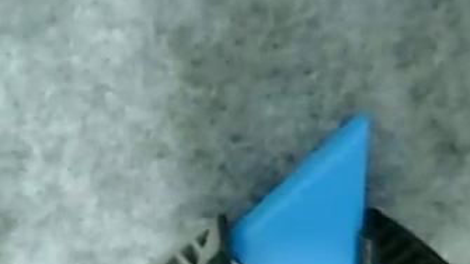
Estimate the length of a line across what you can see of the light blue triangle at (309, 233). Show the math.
True size ≈ 2.4 cm
Edge pixels: (233, 228), (361, 237)
Size in the image = √((361 - 233)² + (237 - 228)²) = 128 px
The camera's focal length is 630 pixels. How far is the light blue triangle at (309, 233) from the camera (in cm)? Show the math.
Depth = focal length × true size / size in the image = 630 × 2.4 / 128 = 11.8 cm
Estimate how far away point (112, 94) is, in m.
0.118
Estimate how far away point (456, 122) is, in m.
0.120
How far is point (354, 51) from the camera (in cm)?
11.6
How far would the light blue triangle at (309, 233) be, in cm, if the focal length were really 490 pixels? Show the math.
Depth = focal length × true size / size in the image = 490 × 2.4 / 128 = 9.2 cm
